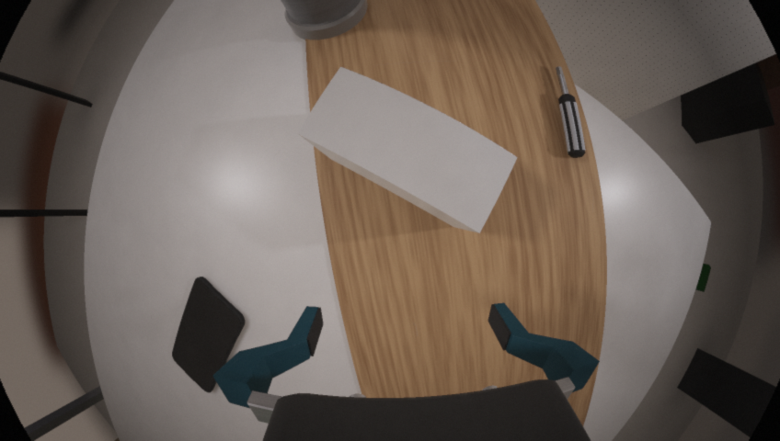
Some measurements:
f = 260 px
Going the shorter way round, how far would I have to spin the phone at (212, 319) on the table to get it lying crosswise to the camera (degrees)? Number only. 55
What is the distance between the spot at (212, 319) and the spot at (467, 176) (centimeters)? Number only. 28.6
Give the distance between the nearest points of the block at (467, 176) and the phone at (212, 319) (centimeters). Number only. 18.3
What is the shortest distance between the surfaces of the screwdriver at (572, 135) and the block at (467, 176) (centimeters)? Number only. 9.5
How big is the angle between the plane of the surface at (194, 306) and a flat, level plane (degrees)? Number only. 0
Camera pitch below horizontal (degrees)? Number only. 87
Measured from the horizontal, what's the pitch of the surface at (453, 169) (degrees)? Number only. 0
